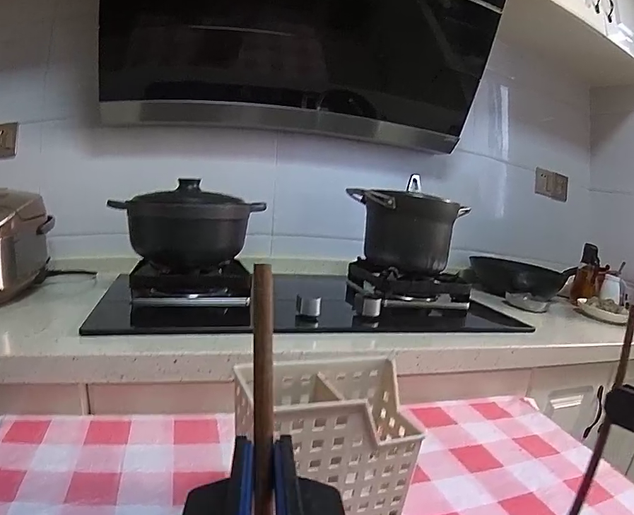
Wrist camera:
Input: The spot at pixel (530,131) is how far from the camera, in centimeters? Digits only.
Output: 135.3
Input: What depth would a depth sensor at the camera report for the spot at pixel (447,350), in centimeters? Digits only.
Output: 62.3
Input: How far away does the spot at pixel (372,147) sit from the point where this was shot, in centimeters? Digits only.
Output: 119.6
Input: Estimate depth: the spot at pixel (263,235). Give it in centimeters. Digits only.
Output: 114.1
